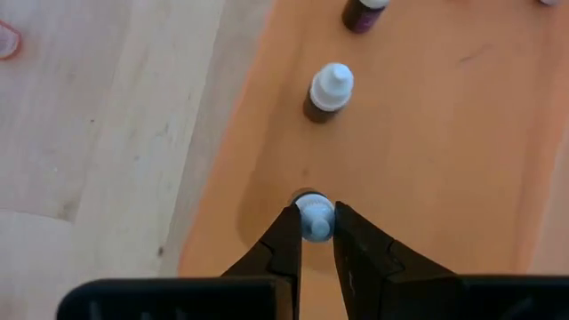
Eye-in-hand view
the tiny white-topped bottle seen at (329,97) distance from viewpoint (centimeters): 13.8
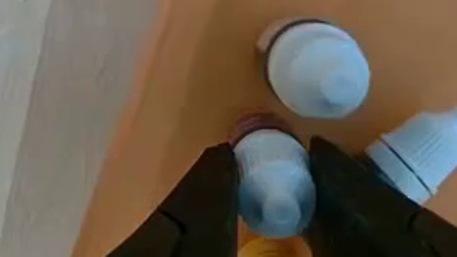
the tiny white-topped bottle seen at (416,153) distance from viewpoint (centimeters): 11.7
